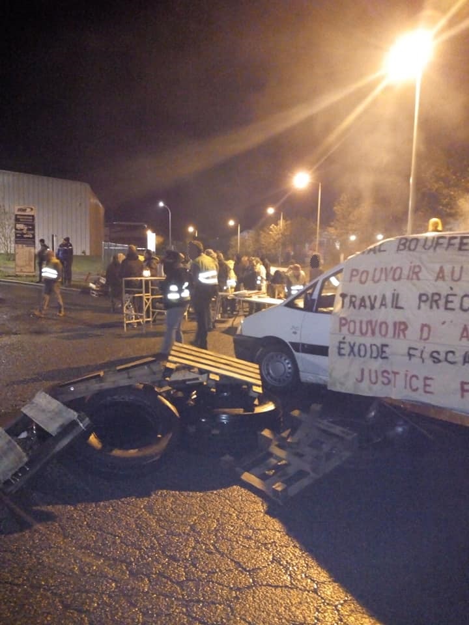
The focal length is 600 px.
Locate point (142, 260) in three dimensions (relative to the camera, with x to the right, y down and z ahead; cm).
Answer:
(-253, -145, 1656)

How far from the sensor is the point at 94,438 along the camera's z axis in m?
5.18

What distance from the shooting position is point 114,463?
4965mm

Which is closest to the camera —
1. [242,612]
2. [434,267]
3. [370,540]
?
[242,612]

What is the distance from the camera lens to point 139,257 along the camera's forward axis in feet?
49.3

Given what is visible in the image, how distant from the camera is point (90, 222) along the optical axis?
40.8 meters

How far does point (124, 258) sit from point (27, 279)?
42.8ft

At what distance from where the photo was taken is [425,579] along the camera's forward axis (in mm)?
3629

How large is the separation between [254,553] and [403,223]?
1003 inches

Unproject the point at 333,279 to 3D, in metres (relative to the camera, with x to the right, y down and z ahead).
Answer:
(1.33, -0.44, 8.02)

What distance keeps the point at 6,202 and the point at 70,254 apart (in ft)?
59.9

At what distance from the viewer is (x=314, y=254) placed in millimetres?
13195

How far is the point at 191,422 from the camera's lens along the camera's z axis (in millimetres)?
5551

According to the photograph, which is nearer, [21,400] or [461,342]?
[461,342]

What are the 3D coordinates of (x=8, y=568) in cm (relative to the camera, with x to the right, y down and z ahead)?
(-137, 155, 364)

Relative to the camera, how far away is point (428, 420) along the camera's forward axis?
5.12 m

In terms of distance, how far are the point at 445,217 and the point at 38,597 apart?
21.3 metres

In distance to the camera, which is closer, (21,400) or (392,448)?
(392,448)

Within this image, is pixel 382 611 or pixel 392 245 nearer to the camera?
pixel 382 611

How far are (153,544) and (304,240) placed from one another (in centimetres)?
5377

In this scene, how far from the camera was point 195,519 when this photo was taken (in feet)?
14.4

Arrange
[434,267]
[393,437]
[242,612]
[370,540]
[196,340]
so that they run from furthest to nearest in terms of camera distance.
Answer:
[196,340]
[393,437]
[434,267]
[370,540]
[242,612]

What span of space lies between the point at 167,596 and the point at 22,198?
38774 mm
